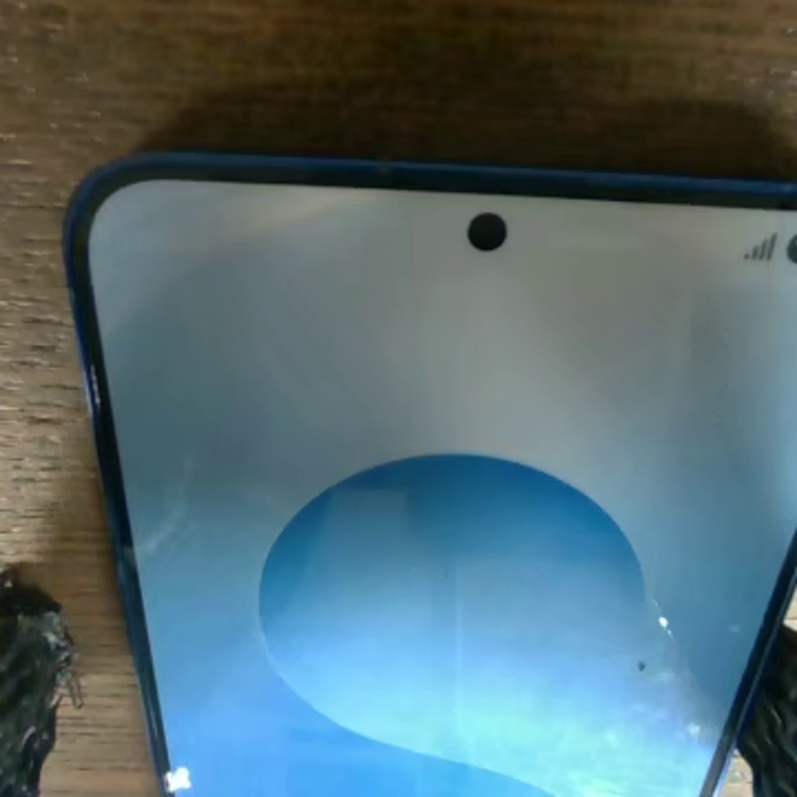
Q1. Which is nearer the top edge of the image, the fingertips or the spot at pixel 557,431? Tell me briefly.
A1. The spot at pixel 557,431 is closer to the top edge than the fingertips.

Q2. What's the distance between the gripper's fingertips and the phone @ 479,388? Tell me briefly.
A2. Straight-line range from the fingertips to the phone @ 479,388: 0.044 m.

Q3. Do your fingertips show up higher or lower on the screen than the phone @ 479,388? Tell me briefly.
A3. The fingertips are lower in the photo.

